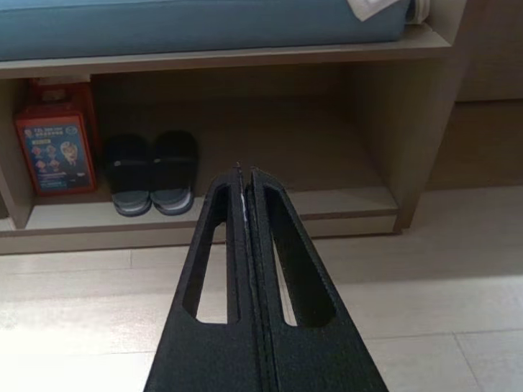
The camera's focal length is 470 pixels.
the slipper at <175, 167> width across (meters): 0.097
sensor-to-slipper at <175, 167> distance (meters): 1.052
